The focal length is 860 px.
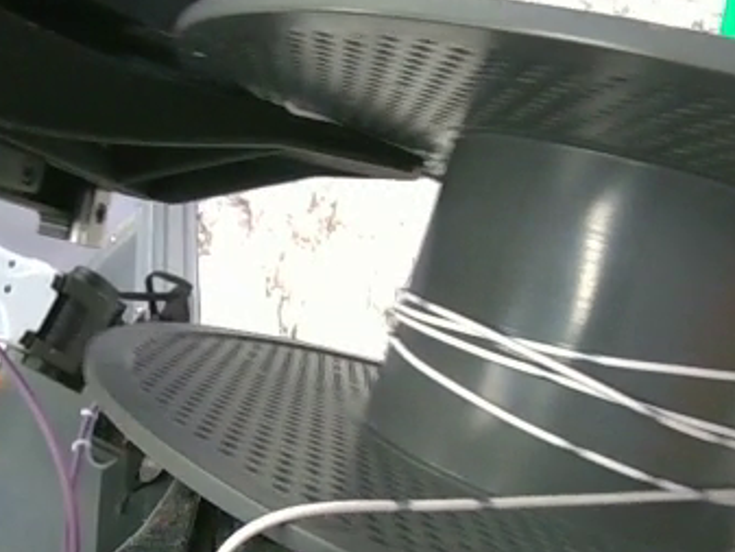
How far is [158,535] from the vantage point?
104 mm

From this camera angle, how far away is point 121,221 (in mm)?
971

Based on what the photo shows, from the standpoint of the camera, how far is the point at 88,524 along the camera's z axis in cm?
69.0

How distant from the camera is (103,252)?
38.11 inches

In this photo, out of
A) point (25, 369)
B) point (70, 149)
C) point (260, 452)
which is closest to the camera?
point (260, 452)

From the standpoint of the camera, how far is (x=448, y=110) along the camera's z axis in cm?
16.1

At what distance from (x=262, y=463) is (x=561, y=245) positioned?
64mm

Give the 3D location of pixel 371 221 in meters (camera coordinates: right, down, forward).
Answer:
(0.002, -0.039, 0.651)

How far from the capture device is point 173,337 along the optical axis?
0.661ft

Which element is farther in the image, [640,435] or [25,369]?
[25,369]

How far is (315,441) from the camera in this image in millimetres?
153

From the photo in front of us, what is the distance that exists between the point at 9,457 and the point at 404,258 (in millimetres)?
516

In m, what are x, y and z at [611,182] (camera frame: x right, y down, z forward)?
(0.040, -0.015, 0.150)

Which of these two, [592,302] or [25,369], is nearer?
[592,302]

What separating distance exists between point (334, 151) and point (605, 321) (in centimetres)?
8.8

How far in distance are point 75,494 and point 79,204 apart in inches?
22.37

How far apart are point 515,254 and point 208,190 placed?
0.109m

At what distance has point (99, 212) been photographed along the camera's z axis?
0.244 meters

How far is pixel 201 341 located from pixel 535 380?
0.085m

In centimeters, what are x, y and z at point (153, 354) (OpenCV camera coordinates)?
(-4.7, 1.7, 18.3)

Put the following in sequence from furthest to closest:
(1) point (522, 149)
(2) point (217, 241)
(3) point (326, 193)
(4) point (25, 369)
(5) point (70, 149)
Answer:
1. (4) point (25, 369)
2. (2) point (217, 241)
3. (3) point (326, 193)
4. (5) point (70, 149)
5. (1) point (522, 149)

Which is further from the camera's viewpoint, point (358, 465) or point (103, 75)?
point (103, 75)

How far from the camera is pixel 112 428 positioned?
2.430ft
